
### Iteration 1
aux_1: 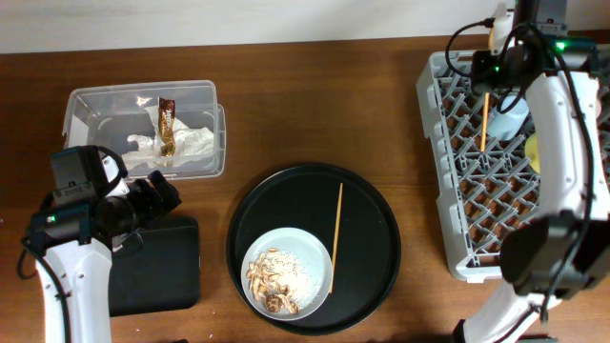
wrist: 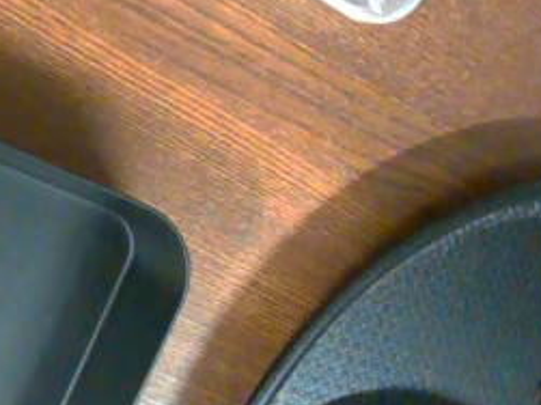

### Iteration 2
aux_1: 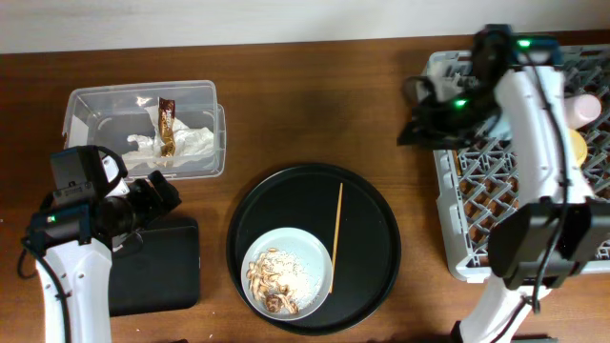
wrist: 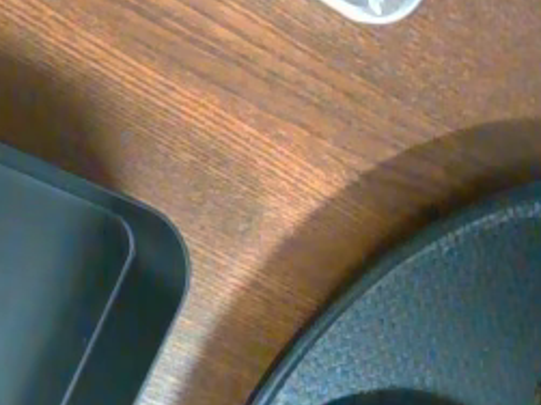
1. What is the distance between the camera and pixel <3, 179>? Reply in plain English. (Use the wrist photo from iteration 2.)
It's 0.240 m away.
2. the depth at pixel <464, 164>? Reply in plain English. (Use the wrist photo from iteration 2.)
It's roughly 0.322 m from the lens.

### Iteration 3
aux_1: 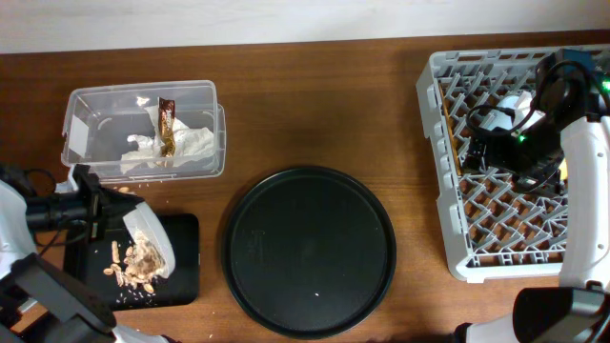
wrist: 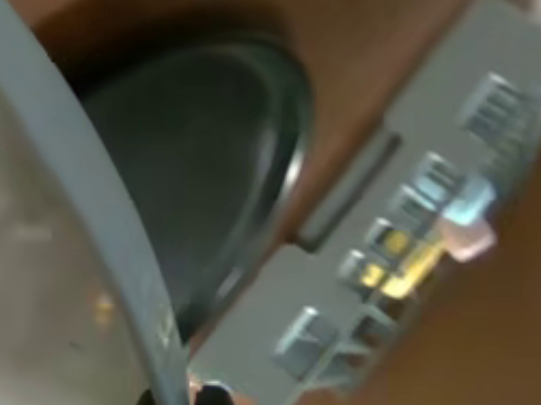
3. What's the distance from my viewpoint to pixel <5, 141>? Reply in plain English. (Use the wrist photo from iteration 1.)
The camera is 0.241 m from pixel <5, 141>.
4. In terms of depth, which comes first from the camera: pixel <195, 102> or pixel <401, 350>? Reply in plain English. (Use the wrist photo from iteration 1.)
Pixel <195, 102> is in front.
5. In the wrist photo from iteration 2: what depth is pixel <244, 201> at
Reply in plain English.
Maybe 0.282 m.
